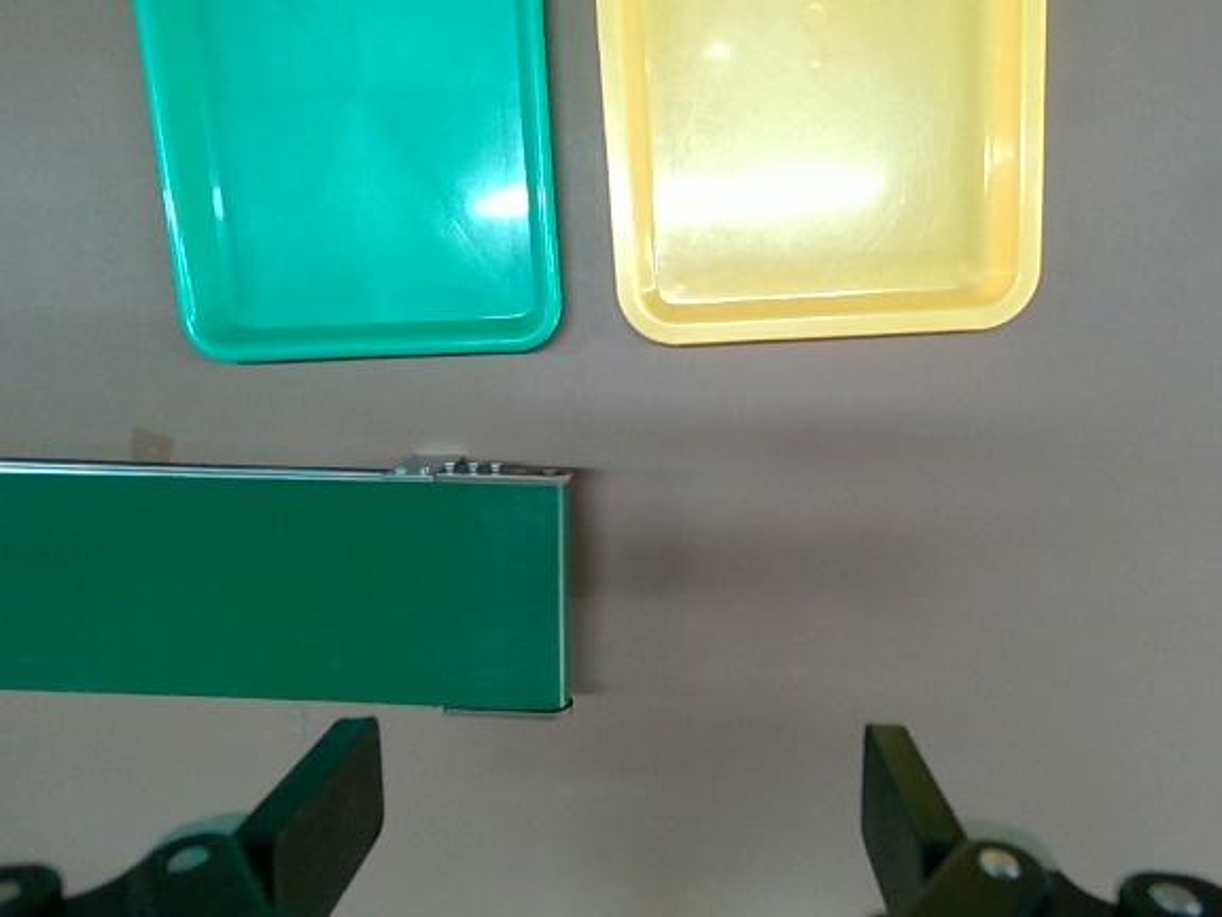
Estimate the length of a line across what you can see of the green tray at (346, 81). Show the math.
Actual size: about 25.1 cm
Opposite edges: (158, 152), (547, 128)
Size in the image = sqrt((547 - 158)^2 + (152 - 128)^2) = 390 px
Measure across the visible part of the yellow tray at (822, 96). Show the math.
Actual size: about 26.5 cm
Opposite edges: (607, 137), (1040, 137)
Size in the image = 1040 - 607 = 433 px
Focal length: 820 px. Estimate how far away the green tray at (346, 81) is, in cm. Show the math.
Distance from the camera = focal length * actual size / size in the image = 820 * 25.1 / 390 = 52.8 cm
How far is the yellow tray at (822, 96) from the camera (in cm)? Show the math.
Distance from the camera = focal length * actual size / size in the image = 820 * 26.5 / 433 = 50.2 cm
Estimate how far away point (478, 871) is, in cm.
62.6
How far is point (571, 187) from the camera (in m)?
0.533
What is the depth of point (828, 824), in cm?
60.7
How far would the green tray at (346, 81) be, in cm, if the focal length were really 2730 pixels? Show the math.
Distance from the camera = focal length * actual size / size in the image = 2730 * 25.1 / 390 = 175.7 cm
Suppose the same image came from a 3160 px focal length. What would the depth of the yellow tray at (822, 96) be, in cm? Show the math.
Distance from the camera = focal length * actual size / size in the image = 3160 * 26.5 / 433 = 193.4 cm
